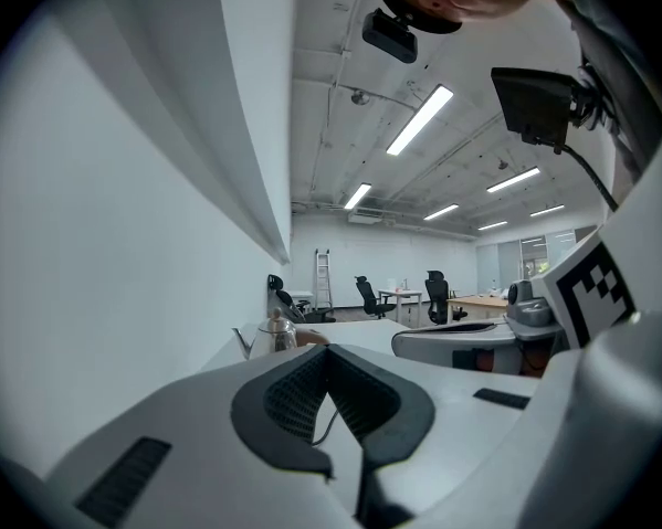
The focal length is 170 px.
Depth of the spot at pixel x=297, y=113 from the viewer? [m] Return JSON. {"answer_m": 1.75}
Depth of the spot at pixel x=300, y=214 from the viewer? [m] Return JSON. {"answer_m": 5.13}
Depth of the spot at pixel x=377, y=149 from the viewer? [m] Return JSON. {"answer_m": 2.68}
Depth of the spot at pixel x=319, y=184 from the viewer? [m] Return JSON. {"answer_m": 3.81}
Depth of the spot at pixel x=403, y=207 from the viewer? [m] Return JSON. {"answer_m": 5.05}
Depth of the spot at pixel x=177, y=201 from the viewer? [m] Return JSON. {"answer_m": 0.33}
